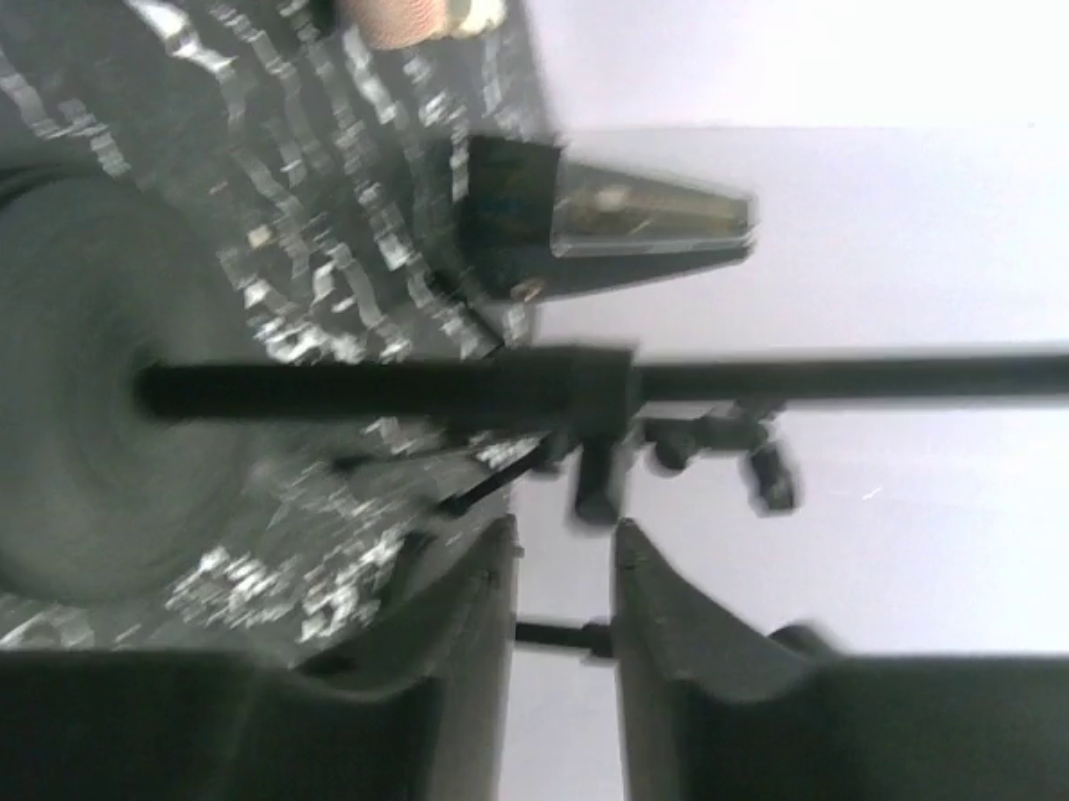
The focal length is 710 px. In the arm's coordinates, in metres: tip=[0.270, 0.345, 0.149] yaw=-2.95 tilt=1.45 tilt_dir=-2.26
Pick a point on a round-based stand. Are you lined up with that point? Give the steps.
Round-based stand: at (110, 494)
Spot straight below the gripper: (20, 501)
Gap right in the picture ≈ 0.023 m
Gap up in the picture ≈ -0.003 m
Picture right, in the arm's axes = (cos(yaw), sin(yaw)) = (cos(-2.95), sin(-2.95)) = (-0.982, -0.190)
Picture up, in the arm's axes = (-sin(yaw), cos(yaw)) = (0.190, -0.982)
Move = gap right × picture right + gap up × picture up = 0.023 × (-0.982, -0.190) + (-0.003) × (0.190, -0.982) = (-0.023, -0.001) m
Goal = tip + move = (0.270, 0.345) + (-0.023, -0.001) = (0.247, 0.344) m
Length of the move = √((-0.023)² + (-0.001)²) = 0.023 m
Lined up (within 0.02 m)? 0.023 ≥ 0.02, so no
